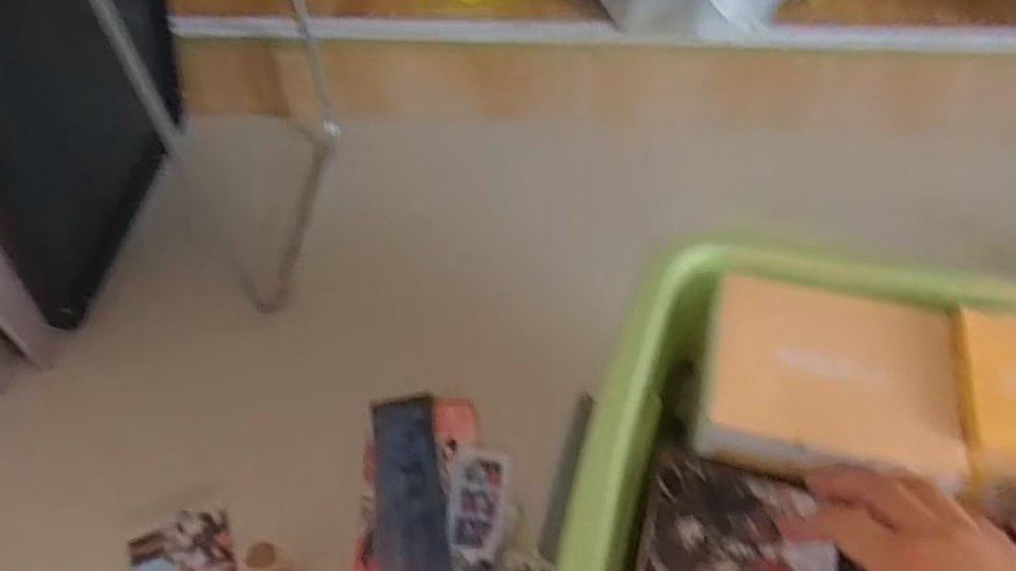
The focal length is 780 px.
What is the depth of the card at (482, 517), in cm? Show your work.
Endpoints: (481, 449), (481, 570)
Physical span ≈ 10.7 cm
Apparent span = 570 − 449 = 121 px
Depth = focal length × physical span ÷ apparent span = 780 × 10.7 ÷ 121 = 69.0 cm
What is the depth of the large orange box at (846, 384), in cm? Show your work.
Endpoints: (703, 364), (958, 407)
Physical span ≈ 15.1 cm
Apparent span = √((958 − 703)² + (407 − 364)²) = 259 px
Depth = focal length × physical span ÷ apparent span = 780 × 15.1 ÷ 259 = 45.5 cm
